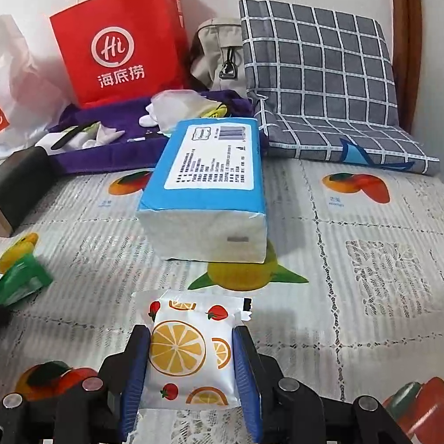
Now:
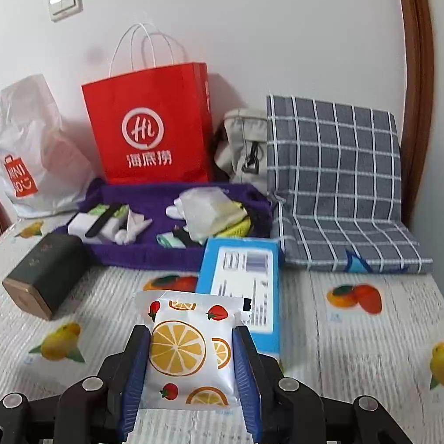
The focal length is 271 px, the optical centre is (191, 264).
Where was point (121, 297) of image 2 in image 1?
[84, 200]
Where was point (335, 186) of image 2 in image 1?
[322, 85]
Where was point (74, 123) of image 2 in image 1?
[47, 61]
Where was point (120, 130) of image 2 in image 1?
[90, 51]
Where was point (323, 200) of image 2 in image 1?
[310, 99]
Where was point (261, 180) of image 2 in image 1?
[241, 85]
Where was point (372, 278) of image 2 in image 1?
[374, 170]
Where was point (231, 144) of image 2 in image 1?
[206, 54]
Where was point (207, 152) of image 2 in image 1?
[182, 65]
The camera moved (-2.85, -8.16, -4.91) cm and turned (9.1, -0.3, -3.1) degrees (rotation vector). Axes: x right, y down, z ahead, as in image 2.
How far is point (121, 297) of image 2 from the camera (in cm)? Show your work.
Same point in image 1: (84, 200)
Lens distortion: too large to triangulate
Depth: about 36.4 cm
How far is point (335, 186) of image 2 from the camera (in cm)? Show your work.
Same point in image 1: (322, 85)
Lens distortion: too large to triangulate
Depth: about 41.0 cm
